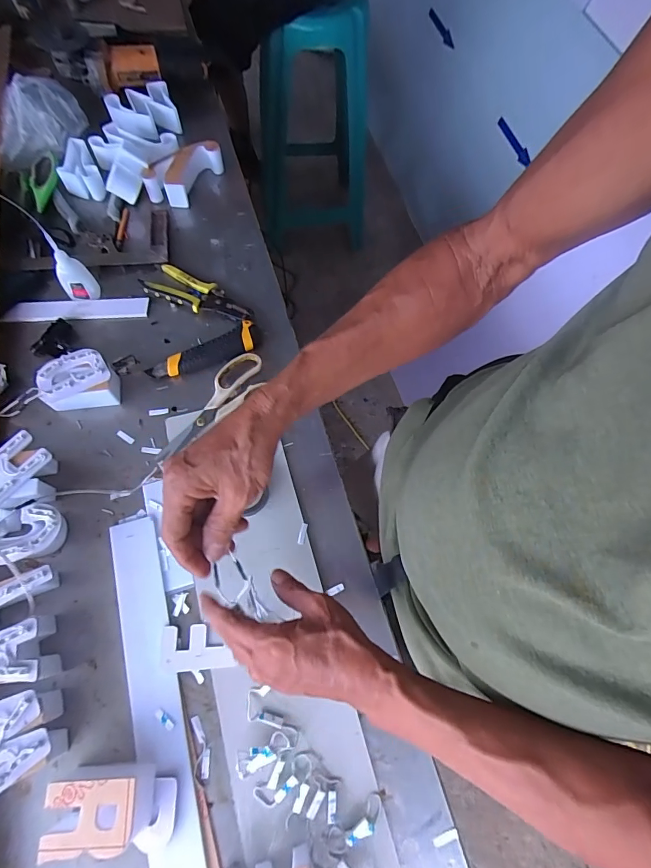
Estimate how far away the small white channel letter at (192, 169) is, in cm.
71.2
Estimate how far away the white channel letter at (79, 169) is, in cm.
70.3
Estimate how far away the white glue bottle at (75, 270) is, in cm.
58.9
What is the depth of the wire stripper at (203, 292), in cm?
63.0
